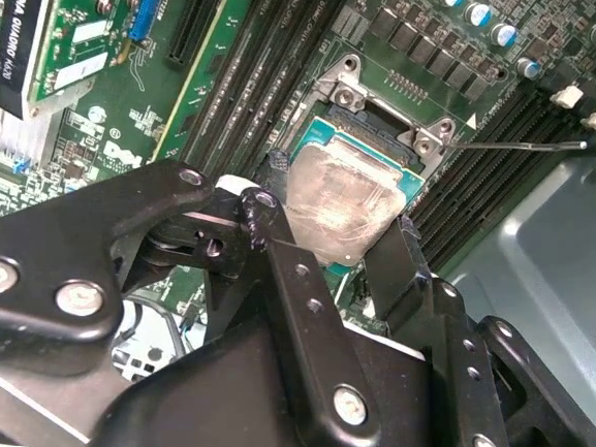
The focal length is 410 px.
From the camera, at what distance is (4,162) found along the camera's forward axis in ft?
0.71

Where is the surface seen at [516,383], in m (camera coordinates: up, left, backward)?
(-0.039, -0.053, -0.097)

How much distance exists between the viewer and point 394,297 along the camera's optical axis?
0.13 meters

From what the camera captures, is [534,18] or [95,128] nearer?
[534,18]

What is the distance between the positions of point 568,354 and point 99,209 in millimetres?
176

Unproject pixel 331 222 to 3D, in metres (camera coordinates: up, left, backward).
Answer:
(0.000, -0.012, -0.146)

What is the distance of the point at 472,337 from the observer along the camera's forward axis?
96 millimetres

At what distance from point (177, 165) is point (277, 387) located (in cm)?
6.3

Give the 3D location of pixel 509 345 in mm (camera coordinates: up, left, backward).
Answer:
(-31, -55, -103)

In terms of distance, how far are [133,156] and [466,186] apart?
173mm

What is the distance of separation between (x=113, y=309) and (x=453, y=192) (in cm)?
19.1

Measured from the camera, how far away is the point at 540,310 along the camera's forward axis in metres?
0.18

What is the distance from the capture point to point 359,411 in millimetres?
61

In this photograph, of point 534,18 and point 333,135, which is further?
point 534,18

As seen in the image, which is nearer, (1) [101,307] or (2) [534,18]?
(1) [101,307]

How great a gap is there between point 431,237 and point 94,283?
0.20 m

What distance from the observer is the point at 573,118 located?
0.18 metres

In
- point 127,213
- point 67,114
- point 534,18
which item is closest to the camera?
point 127,213

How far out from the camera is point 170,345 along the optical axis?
0.30 m

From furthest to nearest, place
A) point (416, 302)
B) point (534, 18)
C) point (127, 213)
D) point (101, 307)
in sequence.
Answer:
1. point (534, 18)
2. point (416, 302)
3. point (127, 213)
4. point (101, 307)

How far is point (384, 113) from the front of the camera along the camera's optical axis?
0.19 metres

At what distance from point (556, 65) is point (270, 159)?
13.8cm

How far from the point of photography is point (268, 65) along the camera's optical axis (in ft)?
0.61
